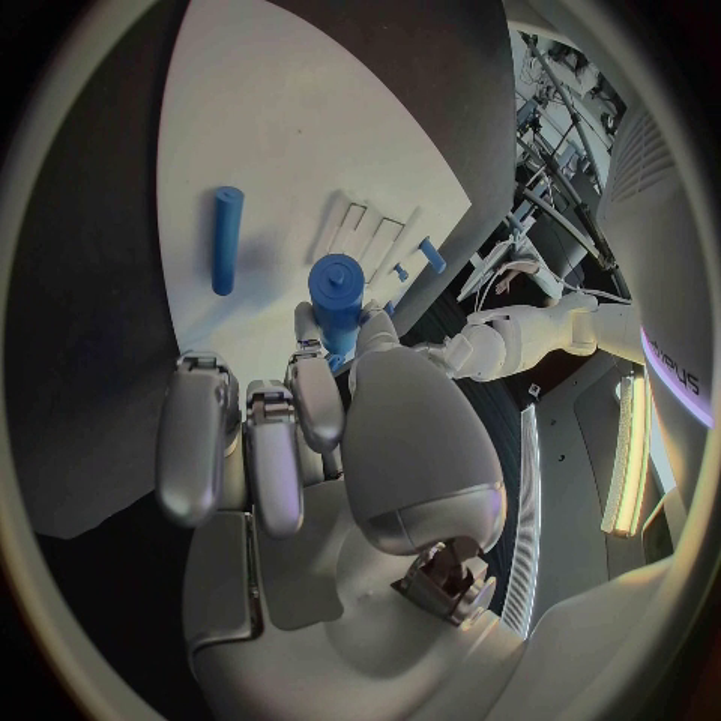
- Would you say the surface at (421, 238) is behind the blue peg at (226, 242), depth-wise, from the camera's view? Answer yes or no.
- Yes.
- Would you say the surface at (217, 335) is behind the surface at (290, 217), depth-wise, from the camera's view? Answer yes or no.
- Yes.
- Would you say the surface at (487, 344) is behind the surface at (233, 305), depth-wise, from the camera's view? Answer yes or no.
- Yes.
- Would you say the surface at (221, 236) is behind the surface at (433, 238), depth-wise, from the camera's view? Answer yes or no.
- No.
